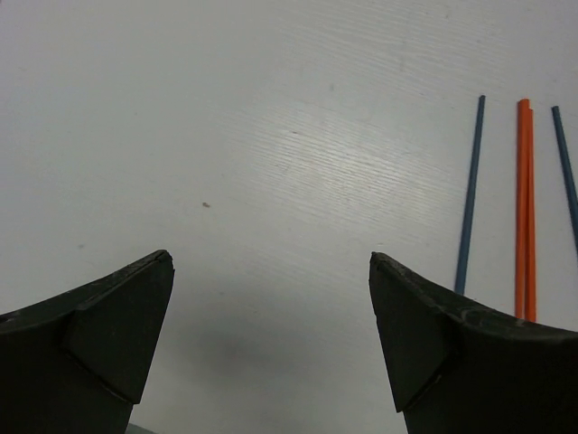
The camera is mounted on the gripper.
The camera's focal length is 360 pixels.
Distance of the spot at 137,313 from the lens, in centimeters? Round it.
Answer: 11 centimeters
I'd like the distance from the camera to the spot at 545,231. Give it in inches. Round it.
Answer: 12 inches
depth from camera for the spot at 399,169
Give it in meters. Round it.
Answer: 0.31 meters
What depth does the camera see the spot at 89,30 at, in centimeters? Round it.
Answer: 33 centimeters
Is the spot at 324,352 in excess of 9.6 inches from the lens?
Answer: yep
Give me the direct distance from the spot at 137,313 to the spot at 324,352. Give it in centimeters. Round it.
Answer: 23 centimeters
